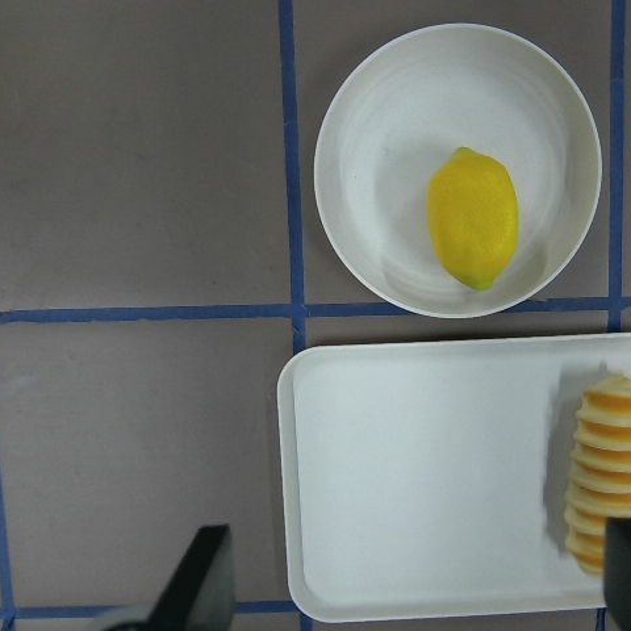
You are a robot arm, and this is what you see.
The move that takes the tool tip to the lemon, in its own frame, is 5 centimetres right, 9 centimetres up and 24 centimetres forward.
